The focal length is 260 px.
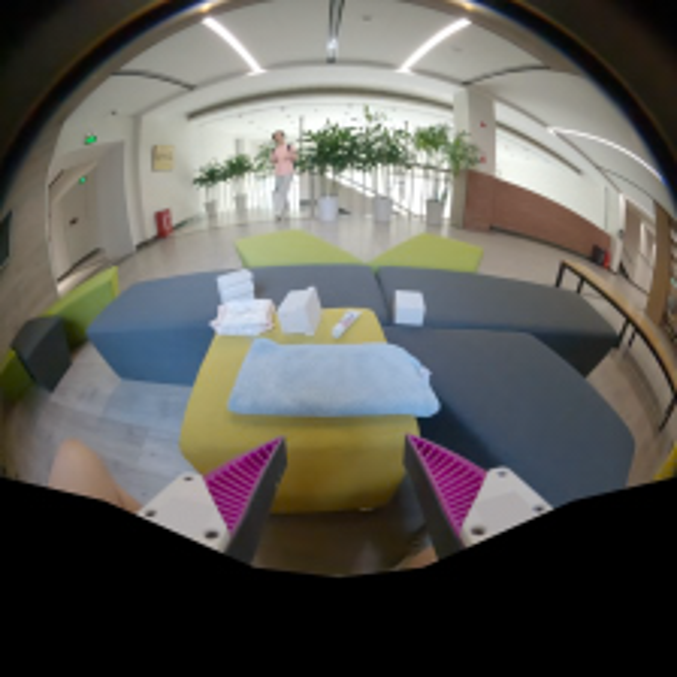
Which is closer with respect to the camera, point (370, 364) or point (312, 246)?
point (370, 364)

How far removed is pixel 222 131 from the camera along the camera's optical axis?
530.4 cm

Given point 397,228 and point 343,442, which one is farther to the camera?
point 397,228

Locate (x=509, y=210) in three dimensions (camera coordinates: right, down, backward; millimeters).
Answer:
(3371, -2530, -3945)

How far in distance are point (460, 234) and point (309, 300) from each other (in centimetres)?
399.2

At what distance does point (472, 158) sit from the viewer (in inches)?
125.91

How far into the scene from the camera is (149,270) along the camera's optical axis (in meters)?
2.667

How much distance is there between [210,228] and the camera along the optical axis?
440.1 centimetres

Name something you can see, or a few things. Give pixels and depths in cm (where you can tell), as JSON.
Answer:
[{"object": "yellow block-shaped table", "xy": [303, 454], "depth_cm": 39.5}, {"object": "person", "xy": [285, 167]}, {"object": "small white block", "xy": [409, 306], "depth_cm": 71.9}, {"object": "light blue towel", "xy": [333, 382], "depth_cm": 46.4}]

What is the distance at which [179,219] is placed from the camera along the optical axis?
16.139 ft

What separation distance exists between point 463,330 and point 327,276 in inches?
21.92

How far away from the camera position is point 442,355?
623mm

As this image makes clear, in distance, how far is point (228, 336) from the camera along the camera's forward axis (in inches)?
24.21

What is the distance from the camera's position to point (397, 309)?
728 millimetres

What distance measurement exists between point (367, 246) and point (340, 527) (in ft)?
9.216

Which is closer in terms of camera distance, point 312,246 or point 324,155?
point 312,246

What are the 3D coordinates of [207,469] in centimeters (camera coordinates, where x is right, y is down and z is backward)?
(-24.0, 24.0, -39.3)

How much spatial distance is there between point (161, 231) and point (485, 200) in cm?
633.9
